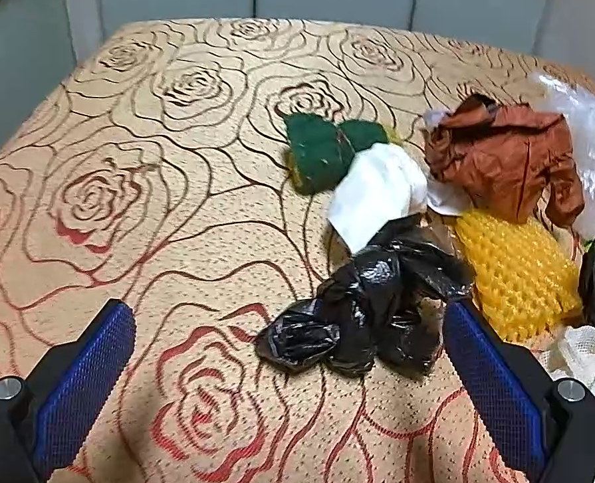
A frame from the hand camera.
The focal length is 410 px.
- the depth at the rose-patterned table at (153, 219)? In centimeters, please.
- The camera is 21.8 cm from the rose-patterned table at (153, 219).
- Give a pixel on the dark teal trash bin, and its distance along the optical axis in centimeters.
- I can't see the dark teal trash bin here.
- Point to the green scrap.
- (320, 145)
